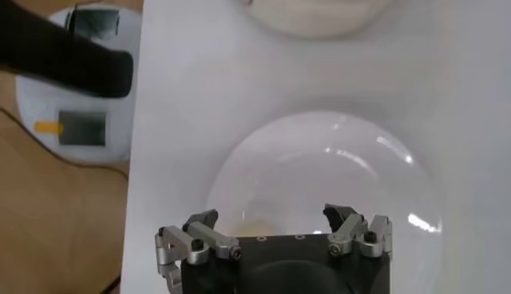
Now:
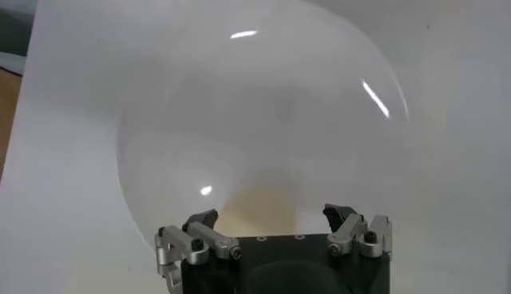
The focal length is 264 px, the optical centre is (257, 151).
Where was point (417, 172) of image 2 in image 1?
[442, 227]
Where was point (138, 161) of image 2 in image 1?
hidden
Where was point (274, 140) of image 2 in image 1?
[318, 220]
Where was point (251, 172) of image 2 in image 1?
hidden
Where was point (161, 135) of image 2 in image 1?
[232, 231]
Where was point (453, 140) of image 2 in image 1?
[468, 194]
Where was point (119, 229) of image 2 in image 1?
out of view
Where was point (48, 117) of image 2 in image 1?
[147, 230]
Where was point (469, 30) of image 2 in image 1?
[463, 101]
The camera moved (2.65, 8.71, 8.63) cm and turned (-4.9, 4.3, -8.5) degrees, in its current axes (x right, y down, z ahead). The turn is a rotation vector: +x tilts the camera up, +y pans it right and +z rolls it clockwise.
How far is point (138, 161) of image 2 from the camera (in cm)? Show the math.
Same point in image 1: hidden, so can't triangulate
Depth ≈ 27.5 cm
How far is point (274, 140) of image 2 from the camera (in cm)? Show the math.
Same point in image 1: (318, 220)
Lens distortion: small
Corrected for the turn = (318, 220) rotated by (4.9, -4.3, 8.5) degrees = (288, 202)
Disparity in y = 202 - 140 = 62 px
Pixels from centre = 202 - 151 = 51 px
Depth = (focal length · move down - pixels from centre · move ahead) / disparity = (264 · 8.71 - 51 · 8.63) / 62 = (2299.44 - 440.13) / 62 = 1859.31 / 62 = 30.0 cm
